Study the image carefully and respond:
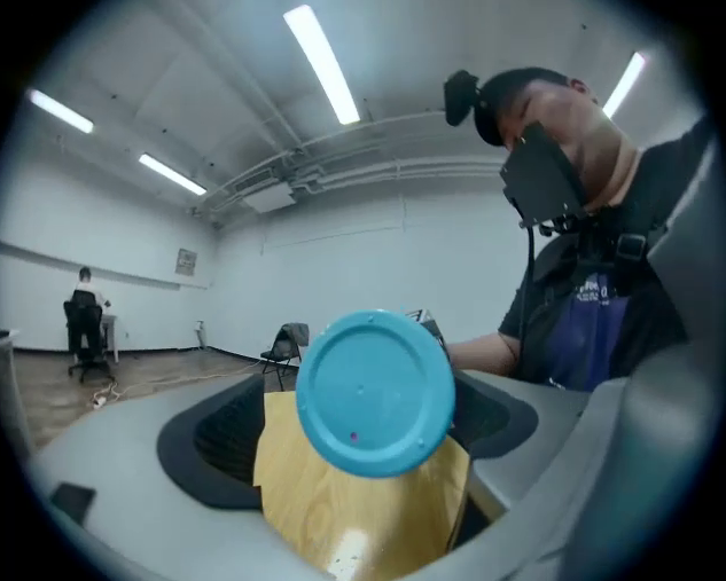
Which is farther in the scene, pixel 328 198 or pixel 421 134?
pixel 328 198

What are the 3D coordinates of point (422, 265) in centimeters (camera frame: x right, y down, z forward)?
(97.4, -41.2, 272.2)

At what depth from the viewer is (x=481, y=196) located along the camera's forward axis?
2570 millimetres

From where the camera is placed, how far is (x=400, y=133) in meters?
2.47

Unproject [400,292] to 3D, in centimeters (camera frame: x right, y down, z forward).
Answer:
(61.2, 3.7, 275.8)

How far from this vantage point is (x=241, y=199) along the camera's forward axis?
10.917 ft

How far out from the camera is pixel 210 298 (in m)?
4.09

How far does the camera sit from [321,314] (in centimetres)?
307.1

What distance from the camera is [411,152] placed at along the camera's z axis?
8.925ft

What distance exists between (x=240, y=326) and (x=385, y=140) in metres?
5.04

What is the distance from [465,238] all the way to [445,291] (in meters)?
0.97

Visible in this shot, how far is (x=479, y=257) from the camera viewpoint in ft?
8.15

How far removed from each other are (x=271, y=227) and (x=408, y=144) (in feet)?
11.58

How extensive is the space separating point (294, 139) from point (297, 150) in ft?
2.43

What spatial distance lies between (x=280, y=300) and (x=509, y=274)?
13.923 feet

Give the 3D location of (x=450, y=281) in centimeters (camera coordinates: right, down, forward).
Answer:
(138.3, -14.4, 257.5)

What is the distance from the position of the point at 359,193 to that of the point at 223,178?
329.7cm

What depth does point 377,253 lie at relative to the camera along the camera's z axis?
294.7 cm

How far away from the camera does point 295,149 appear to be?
206.0 centimetres
